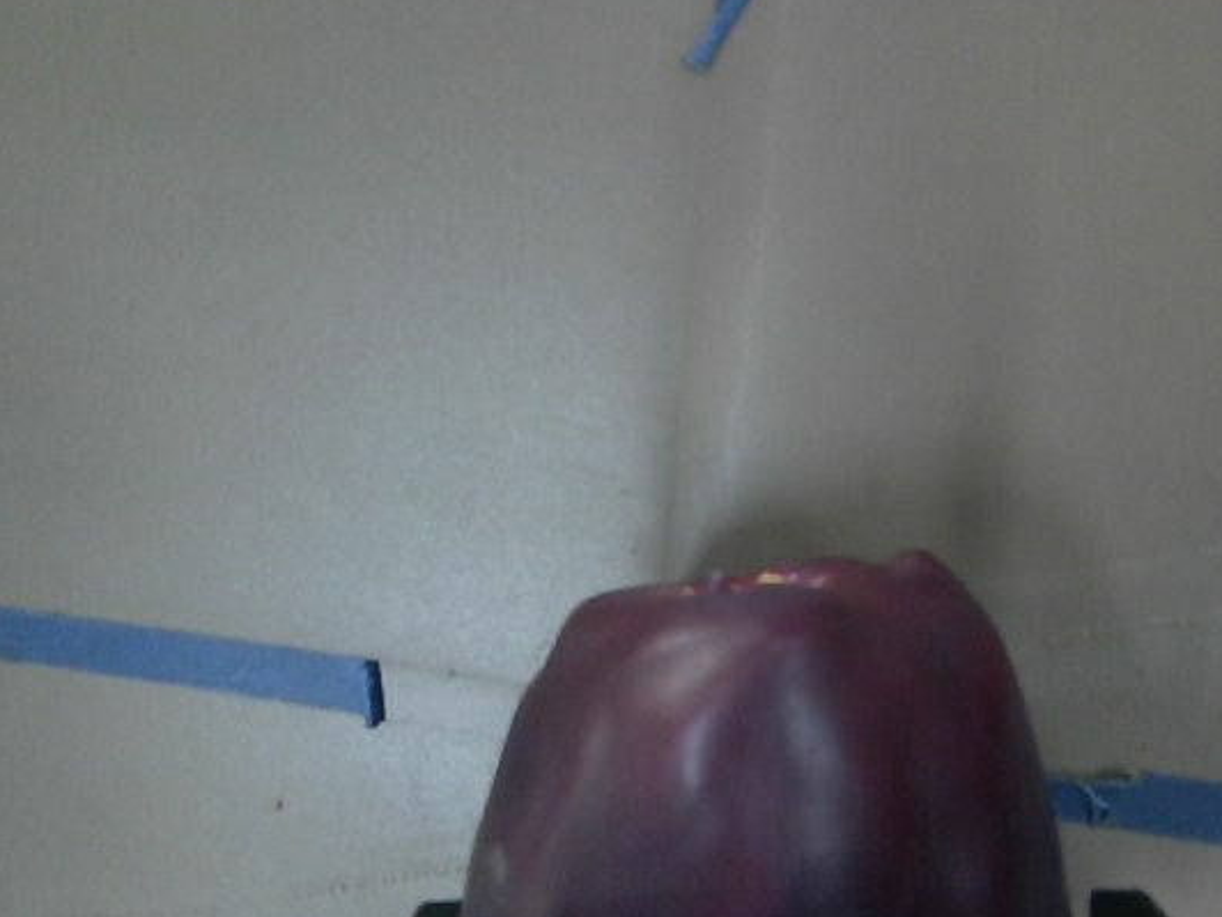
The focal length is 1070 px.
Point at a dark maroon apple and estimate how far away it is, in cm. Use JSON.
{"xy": [768, 862], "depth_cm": 12.3}
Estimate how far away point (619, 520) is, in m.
0.17
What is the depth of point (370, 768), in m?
0.18
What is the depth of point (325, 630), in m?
0.18
